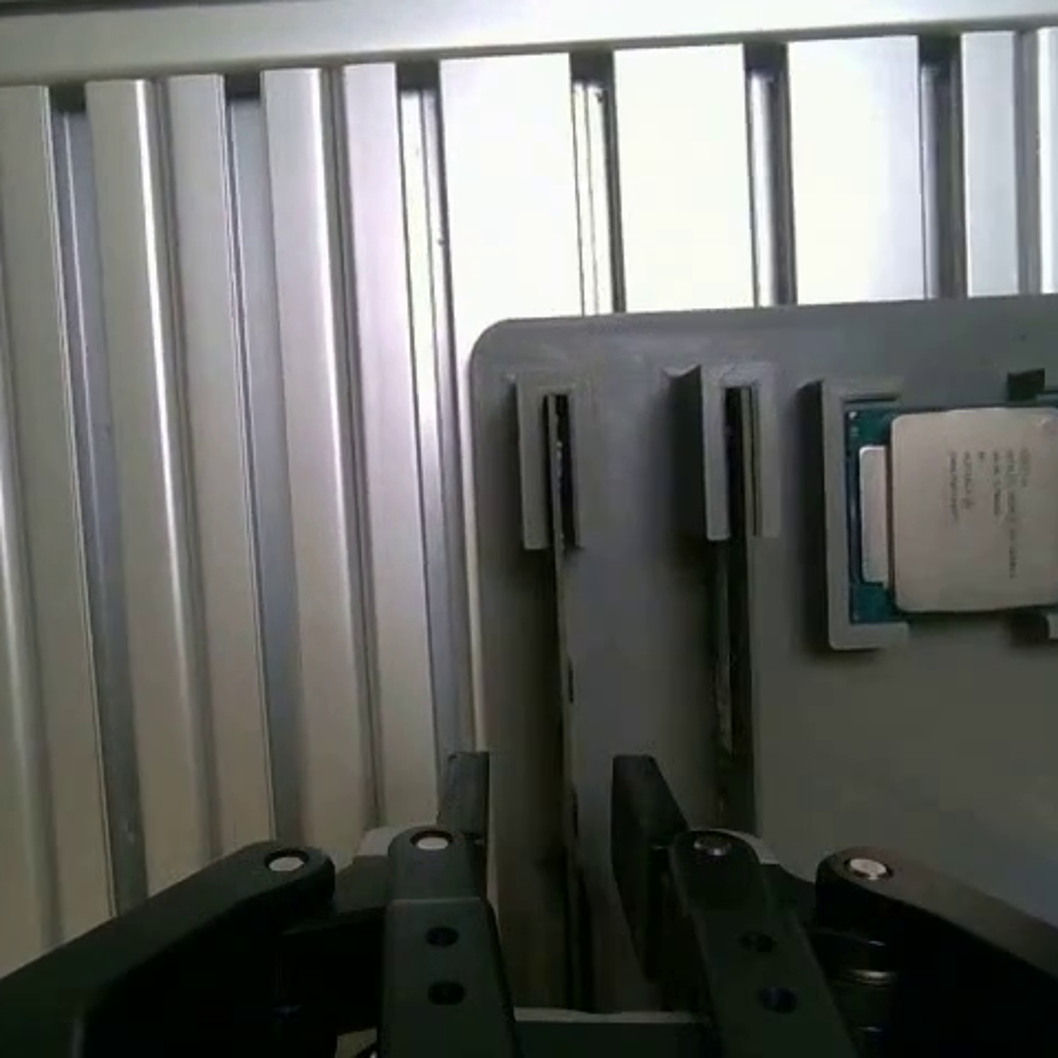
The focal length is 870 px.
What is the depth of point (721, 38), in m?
0.196
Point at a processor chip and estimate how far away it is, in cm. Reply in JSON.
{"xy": [977, 474], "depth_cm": 17.9}
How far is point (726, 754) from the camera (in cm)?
18.8
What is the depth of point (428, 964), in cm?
8.1
